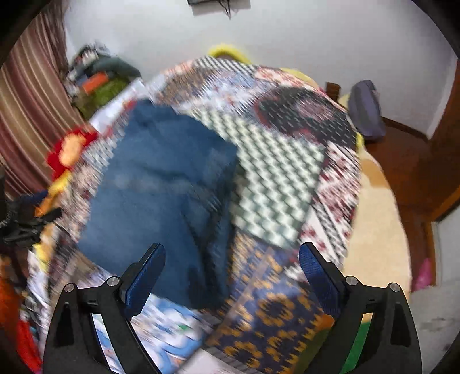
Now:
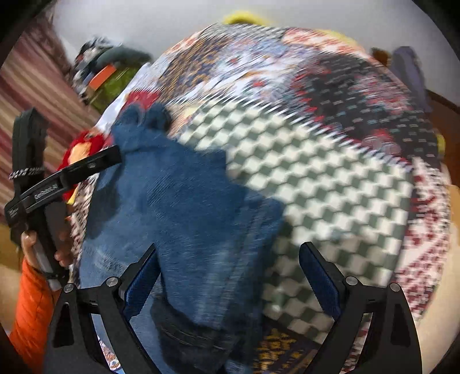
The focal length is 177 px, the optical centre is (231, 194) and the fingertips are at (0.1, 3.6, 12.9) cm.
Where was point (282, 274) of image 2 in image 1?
[241, 195]
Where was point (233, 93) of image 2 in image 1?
[215, 107]
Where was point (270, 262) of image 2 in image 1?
[232, 188]
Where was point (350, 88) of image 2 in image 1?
[292, 107]
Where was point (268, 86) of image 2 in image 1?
[238, 104]
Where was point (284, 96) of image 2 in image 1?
[247, 111]
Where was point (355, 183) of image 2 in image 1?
[285, 154]
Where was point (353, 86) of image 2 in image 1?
[295, 106]
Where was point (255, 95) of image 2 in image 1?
[229, 109]
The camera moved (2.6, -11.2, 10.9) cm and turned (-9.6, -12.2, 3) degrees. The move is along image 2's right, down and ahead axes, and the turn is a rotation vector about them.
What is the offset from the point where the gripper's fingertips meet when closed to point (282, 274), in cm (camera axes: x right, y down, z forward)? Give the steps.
In image 1: (241, 195)
Lens distortion: too large to triangulate
Estimated depth: about 14.2 cm
Right of the camera: about 4.6 cm
Down from the camera: about 7.2 cm
From the fingertips = (right, down, depth) - fingertips = (4.6, 7.2, 14.2) - (0.1, 3.6, 12.9) = (4.5, 3.6, 1.3) cm
Would the fingertips close on that exact spot? no
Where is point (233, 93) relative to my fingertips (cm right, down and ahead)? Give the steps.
In image 1: (215, 107)
Lens distortion: noticeable, but triangulation still works here
Without the rotation = (215, 107) rotated by (9.6, 12.2, -3) degrees = (247, 66)
Parallax in y = 66 - 93 = -27 px
Pixels from centre = 66 - 194 = -128 px
Depth = (focal length * move down - pixels from centre * move ahead) / parallax = (177 * (-11.2) - (-128) * 10.9) / (-27) = (-1982.4 - (-1395.2)) / (-27) = -587.2 / (-27) = 21.7 cm
Right of the camera: about 0.2 cm
Down from the camera: about -14.0 cm
From the fingertips = (right, down, depth) - fingertips = (0.2, -14.0, 21.7) - (0.1, 3.6, 12.9) = (0.1, -17.6, 8.8) cm
Would the fingertips close on that exact spot? no
